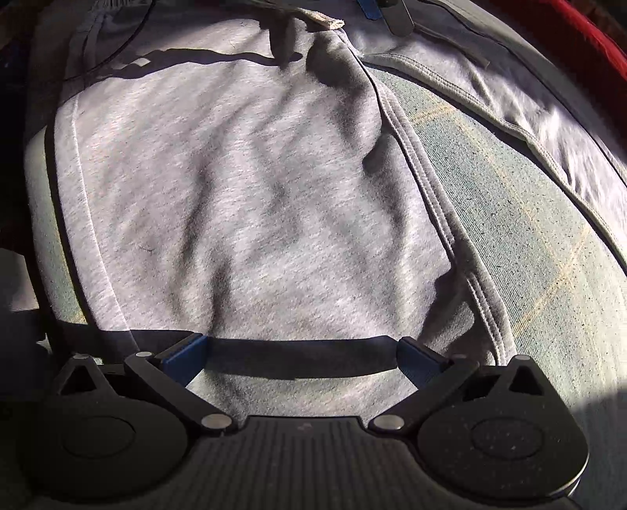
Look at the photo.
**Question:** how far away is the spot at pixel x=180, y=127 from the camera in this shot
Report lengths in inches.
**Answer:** 6.6 inches.

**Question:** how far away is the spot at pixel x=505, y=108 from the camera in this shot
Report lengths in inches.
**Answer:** 7.8 inches.

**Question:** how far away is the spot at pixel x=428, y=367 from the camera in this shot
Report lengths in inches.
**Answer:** 4.0 inches.

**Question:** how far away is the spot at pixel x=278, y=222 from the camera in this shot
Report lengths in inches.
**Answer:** 6.1 inches.

